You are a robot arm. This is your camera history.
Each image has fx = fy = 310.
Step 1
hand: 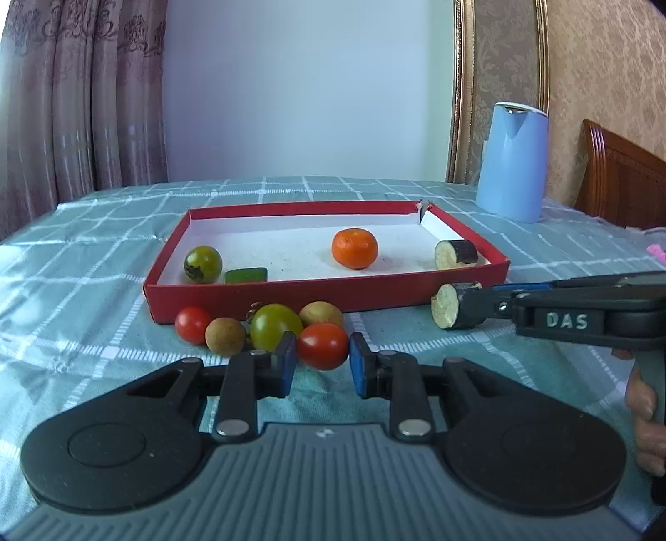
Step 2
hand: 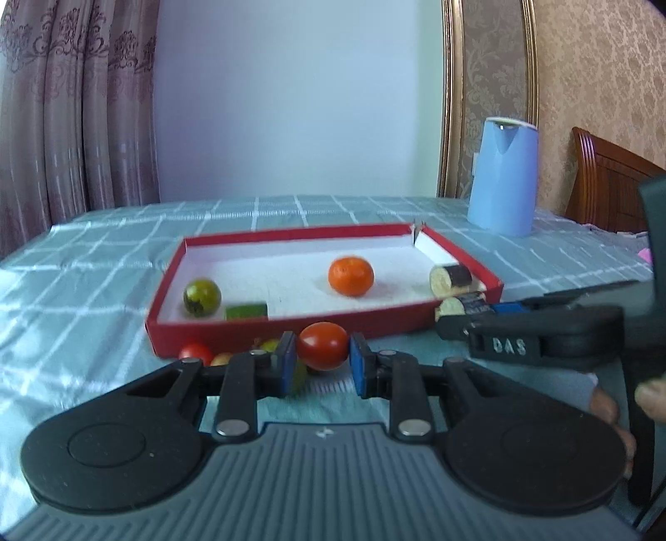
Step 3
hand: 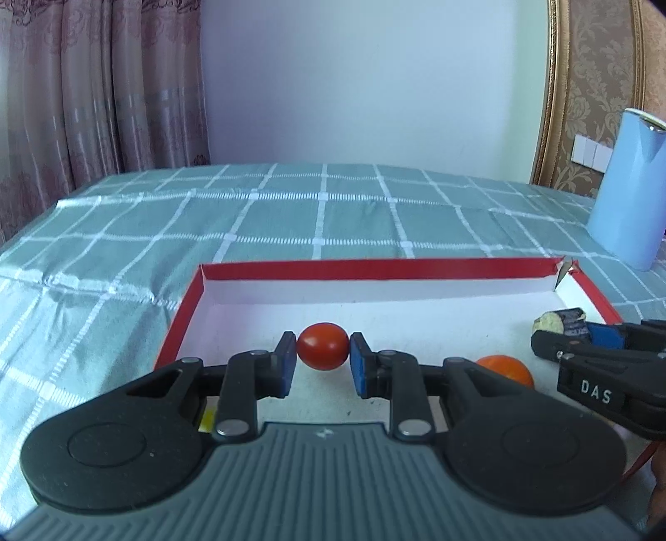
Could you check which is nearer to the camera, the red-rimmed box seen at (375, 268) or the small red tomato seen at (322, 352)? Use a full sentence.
Measured from the camera, the closer of the red-rimmed box seen at (375, 268) and the small red tomato seen at (322, 352) is the small red tomato.

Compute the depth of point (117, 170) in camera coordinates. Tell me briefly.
The image puts point (117, 170) at a depth of 761 mm.

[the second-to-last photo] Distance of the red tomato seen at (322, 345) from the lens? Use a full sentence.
The depth of the red tomato seen at (322, 345) is 140 mm.

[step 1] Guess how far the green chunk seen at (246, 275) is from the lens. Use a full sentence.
Along the camera's viewing axis, the green chunk seen at (246, 275) is 219 mm out.

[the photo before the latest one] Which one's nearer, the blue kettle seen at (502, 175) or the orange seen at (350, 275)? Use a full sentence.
Of the blue kettle seen at (502, 175) and the orange seen at (350, 275), the one in front from the camera's view is the orange.

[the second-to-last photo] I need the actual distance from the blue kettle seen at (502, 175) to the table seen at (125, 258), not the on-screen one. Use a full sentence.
Between the blue kettle seen at (502, 175) and the table seen at (125, 258), the distance is 660 mm.

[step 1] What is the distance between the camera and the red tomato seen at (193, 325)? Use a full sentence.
The depth at the red tomato seen at (193, 325) is 187 mm.

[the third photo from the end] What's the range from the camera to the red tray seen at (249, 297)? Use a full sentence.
The distance between the lens and the red tray seen at (249, 297) is 210 mm.

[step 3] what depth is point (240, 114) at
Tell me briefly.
The z-distance from the camera to point (240, 114) is 1071 mm.

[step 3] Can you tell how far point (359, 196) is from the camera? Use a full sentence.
The estimated depth of point (359, 196) from the camera is 410 mm.

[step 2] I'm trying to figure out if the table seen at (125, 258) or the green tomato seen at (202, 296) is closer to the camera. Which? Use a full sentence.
Of the table seen at (125, 258) and the green tomato seen at (202, 296), nearest the camera position is the green tomato.

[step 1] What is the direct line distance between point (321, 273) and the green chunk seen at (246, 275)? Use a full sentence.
The green chunk seen at (246, 275) lies at a distance from point (321, 273) of about 89 mm.

